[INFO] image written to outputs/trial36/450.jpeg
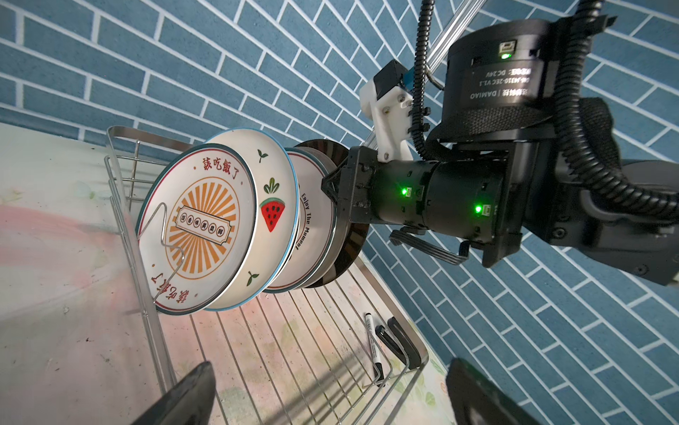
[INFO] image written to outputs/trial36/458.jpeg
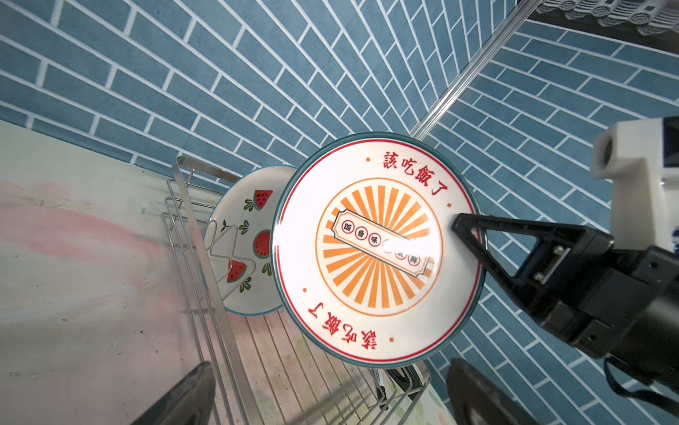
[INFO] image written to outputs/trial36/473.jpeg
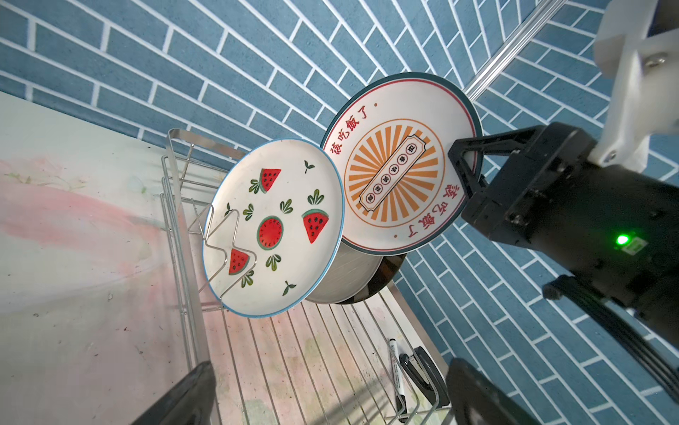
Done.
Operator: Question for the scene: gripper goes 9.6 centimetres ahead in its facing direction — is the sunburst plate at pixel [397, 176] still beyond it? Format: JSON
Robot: {"answer": true}
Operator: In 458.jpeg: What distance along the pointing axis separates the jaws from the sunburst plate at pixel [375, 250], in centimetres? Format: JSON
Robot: {"answer_cm": 12.0}
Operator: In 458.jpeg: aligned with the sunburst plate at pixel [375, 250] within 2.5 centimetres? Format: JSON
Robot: {"answer": false}
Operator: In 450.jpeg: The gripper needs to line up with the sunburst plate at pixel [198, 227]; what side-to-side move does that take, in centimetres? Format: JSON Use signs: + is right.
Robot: {"right_cm": -15.1}
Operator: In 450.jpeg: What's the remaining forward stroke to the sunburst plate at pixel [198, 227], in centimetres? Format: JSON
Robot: {"answer_cm": 19.1}
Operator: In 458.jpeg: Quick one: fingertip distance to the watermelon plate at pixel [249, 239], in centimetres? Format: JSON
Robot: {"answer_cm": 28.6}
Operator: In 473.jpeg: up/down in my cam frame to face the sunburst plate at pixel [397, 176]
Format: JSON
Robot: {"answer": "up"}
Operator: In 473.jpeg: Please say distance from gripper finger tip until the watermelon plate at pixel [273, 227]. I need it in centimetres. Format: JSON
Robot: {"answer_cm": 21.4}
